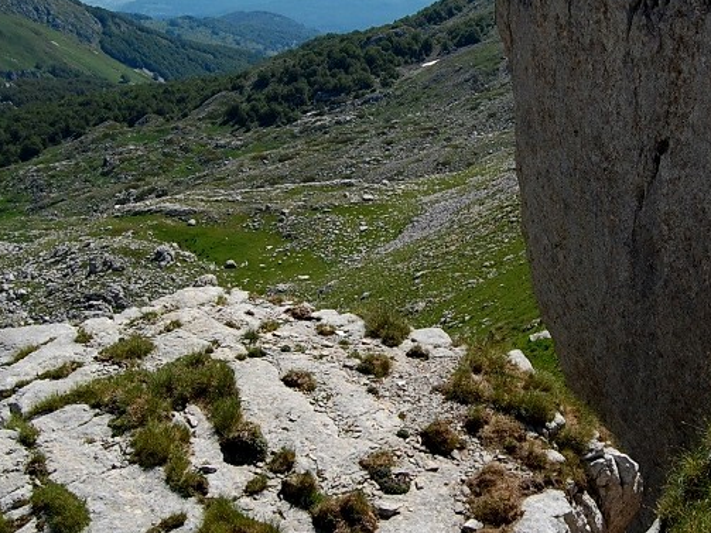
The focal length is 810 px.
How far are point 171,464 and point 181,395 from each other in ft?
6.50

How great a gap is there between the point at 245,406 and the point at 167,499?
2.38 meters

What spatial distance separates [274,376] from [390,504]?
4.19 metres

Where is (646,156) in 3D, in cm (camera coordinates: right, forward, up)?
(805, 2149, 305)

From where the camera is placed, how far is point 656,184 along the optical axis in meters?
21.2

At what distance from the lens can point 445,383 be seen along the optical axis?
1548 cm

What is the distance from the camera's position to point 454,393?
1514 centimetres

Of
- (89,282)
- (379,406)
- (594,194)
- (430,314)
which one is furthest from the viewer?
(89,282)

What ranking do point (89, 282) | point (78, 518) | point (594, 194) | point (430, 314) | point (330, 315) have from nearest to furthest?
1. point (78, 518)
2. point (330, 315)
3. point (594, 194)
4. point (430, 314)
5. point (89, 282)

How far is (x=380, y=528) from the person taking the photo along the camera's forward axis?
40.1 ft

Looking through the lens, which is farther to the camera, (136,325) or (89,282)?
(89,282)

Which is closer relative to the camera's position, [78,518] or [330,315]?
[78,518]

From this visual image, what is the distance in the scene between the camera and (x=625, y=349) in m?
23.5

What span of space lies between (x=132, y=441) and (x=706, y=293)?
13835 mm

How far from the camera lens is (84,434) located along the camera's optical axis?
14613 mm

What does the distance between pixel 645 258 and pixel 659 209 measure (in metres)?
1.50

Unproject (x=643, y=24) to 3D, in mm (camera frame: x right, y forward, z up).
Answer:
(7678, 20571, 6454)

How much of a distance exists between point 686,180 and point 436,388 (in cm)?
947

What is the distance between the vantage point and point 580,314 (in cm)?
2656

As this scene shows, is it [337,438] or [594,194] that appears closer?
[337,438]

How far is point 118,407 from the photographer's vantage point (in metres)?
15.2

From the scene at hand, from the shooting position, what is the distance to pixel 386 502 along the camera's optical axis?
498 inches

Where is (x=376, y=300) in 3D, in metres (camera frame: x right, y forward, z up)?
(1.73, 61.76, -2.53)
